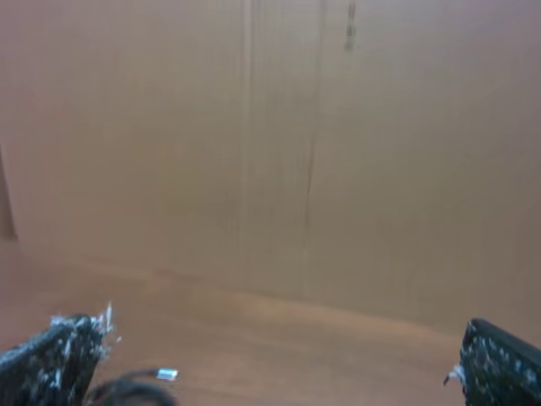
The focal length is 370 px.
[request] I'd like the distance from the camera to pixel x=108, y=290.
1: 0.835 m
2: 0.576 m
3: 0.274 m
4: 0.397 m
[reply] 1
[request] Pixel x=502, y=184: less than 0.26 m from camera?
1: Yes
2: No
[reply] 2
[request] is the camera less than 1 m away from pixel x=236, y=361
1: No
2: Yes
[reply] 2
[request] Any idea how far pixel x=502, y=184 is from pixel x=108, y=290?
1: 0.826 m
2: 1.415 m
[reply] 1
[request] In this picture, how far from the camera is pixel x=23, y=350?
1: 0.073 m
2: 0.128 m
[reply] 1
